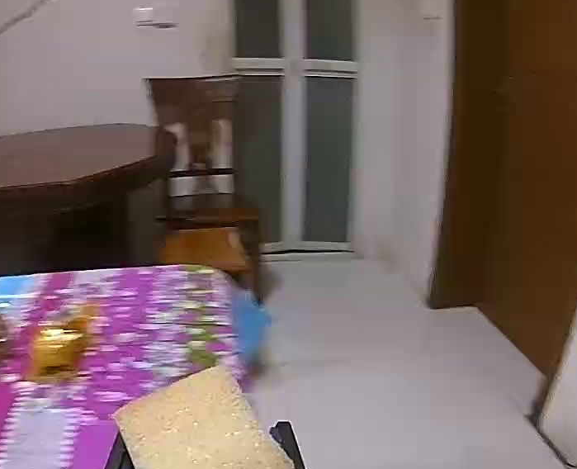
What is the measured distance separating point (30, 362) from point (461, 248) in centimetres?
205.9

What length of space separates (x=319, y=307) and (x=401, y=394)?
68.2 cm

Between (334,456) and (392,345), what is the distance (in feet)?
2.32

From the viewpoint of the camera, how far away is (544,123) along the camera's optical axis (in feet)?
5.81

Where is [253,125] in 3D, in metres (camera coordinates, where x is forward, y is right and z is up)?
(2.590, -0.172, 0.564)

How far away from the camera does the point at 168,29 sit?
2262mm

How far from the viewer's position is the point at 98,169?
134.2 centimetres

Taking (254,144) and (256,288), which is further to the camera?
(254,144)

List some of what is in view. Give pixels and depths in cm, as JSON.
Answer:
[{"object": "sponge", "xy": [206, 457], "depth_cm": 9.2}]

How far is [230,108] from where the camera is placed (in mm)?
2385

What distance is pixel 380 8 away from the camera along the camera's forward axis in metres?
2.46

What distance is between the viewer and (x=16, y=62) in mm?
2101

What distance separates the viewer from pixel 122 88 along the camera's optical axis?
2.29 metres

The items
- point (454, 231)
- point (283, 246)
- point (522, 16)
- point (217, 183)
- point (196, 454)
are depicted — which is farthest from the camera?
point (283, 246)

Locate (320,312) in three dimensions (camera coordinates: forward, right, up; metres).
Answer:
(2.233, 0.145, -0.342)

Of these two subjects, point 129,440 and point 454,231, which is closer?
point 129,440

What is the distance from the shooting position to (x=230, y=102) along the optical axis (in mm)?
2367

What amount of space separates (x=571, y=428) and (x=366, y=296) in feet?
4.04
